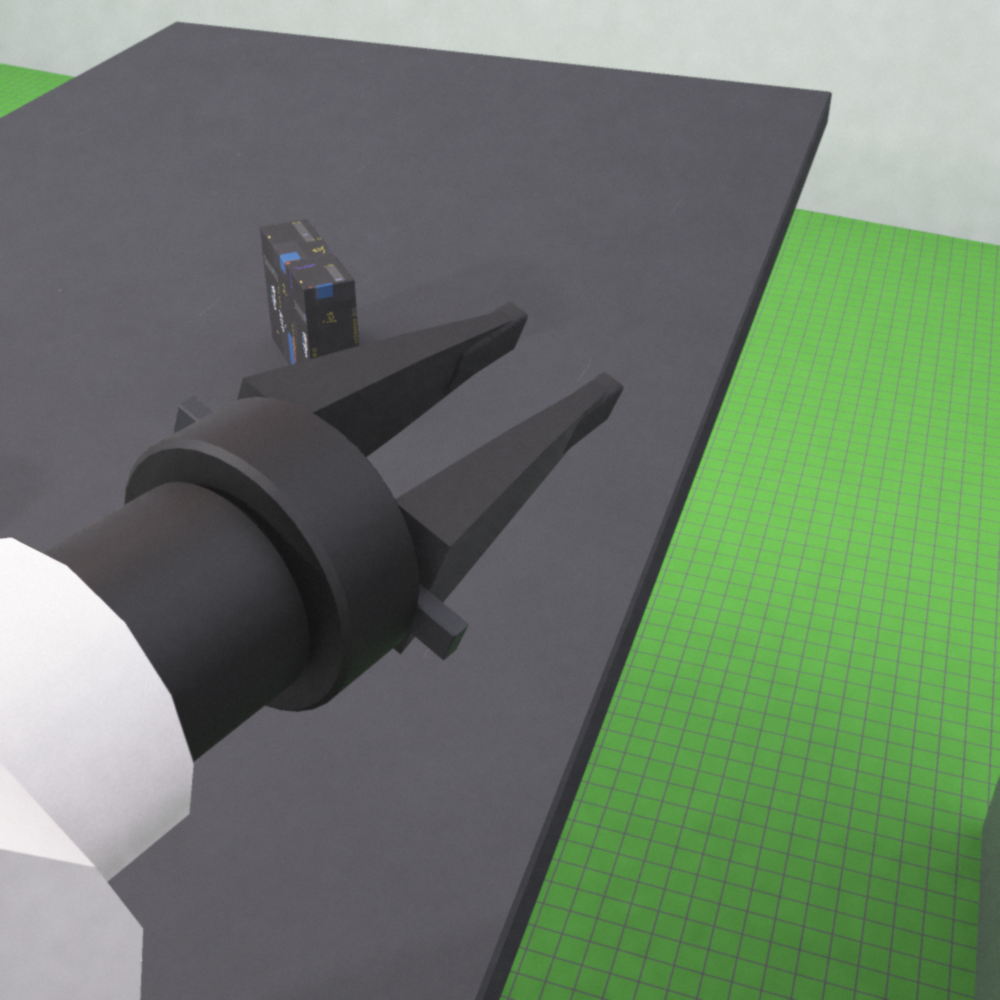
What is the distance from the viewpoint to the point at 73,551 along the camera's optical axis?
0.266 metres

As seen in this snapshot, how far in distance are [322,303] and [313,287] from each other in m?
0.011

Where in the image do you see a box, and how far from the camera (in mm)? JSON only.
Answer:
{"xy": [307, 293], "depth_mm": 686}

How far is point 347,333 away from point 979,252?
8.188 feet

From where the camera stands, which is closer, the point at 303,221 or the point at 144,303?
the point at 303,221

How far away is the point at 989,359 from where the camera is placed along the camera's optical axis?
8.215ft

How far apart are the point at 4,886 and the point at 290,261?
1.808 ft

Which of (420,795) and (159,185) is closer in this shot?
(420,795)

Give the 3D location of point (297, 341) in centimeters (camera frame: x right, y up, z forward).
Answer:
(-11.2, 8.8, 72.7)

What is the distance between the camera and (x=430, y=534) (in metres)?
0.306

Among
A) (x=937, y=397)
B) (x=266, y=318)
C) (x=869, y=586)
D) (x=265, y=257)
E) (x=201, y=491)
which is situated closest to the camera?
(x=201, y=491)

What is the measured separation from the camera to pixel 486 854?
47.8 cm

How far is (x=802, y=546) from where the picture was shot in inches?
80.12

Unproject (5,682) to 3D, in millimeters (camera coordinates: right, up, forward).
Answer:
(-86, -32, 228)

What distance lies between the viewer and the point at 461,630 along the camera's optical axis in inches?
12.19

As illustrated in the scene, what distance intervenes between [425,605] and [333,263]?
431 millimetres

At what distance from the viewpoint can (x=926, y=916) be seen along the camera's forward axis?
148.6 centimetres

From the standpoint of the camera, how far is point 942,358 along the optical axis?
250.7 cm
